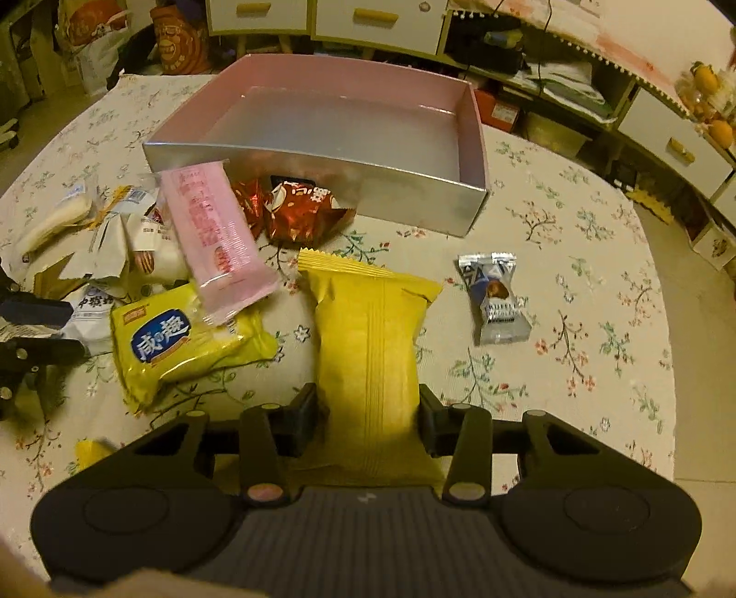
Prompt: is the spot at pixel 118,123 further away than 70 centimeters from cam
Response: no

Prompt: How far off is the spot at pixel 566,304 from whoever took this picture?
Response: about 21.7 centimeters

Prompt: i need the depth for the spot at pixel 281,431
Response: about 8.8 centimeters

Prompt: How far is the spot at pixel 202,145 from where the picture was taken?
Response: about 19.3 centimeters

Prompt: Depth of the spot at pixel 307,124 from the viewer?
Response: about 28.9 centimeters

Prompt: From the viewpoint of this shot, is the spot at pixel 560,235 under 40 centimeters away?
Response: yes

